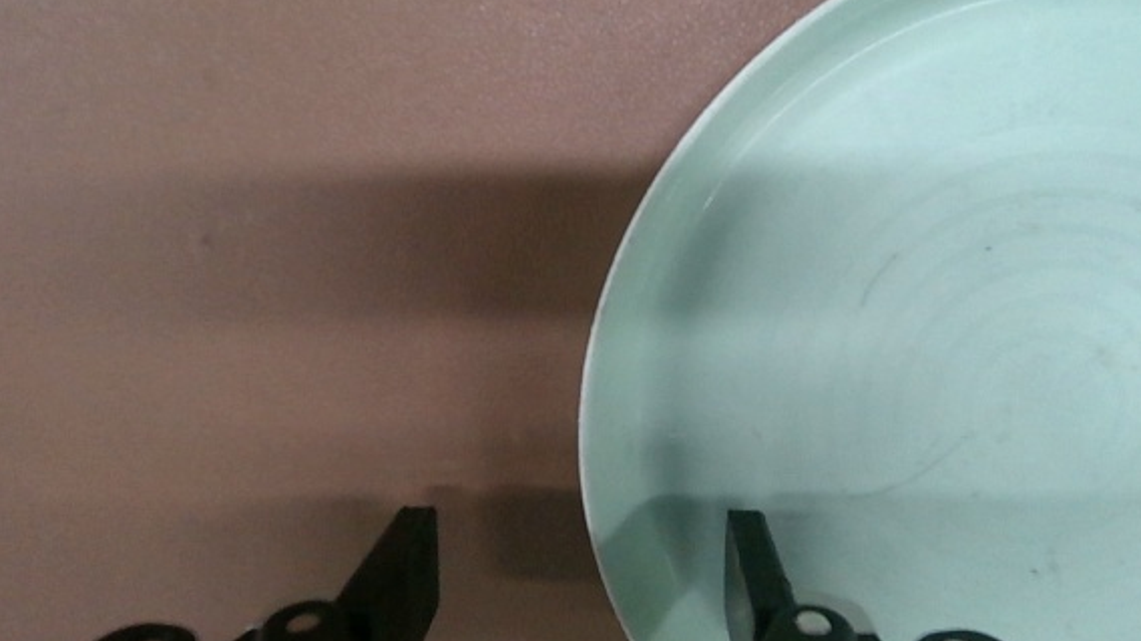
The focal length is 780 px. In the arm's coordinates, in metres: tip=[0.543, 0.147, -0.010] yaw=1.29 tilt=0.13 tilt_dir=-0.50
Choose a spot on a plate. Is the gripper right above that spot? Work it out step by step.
Plate: pixel (933, 310)
Where the gripper would land: (580, 548)
Offset right in the picture ≈ 0.070 m
Offset up in the picture ≈ 0.052 m
Picture right, in the arm's axes = (cos(yaw), sin(yaw)) = (cos(1.29), sin(1.29)) = (0.277, 0.961)
Picture up, in the arm's axes = (-sin(yaw), cos(yaw)) = (-0.961, 0.277)
Move = offset right · picture right + offset up · picture up = 0.070 · (0.277, 0.961) + 0.052 · (-0.961, 0.277) = (-0.031, 0.082) m
New position = tip + move = (0.543, 0.147) + (-0.031, 0.082) = (0.512, 0.229) m
Distance to move = √((-0.031)² + 0.082²) = 0.088 m
Lined up (within 0.02 m)? 0.088 ≥ 0.02, so no
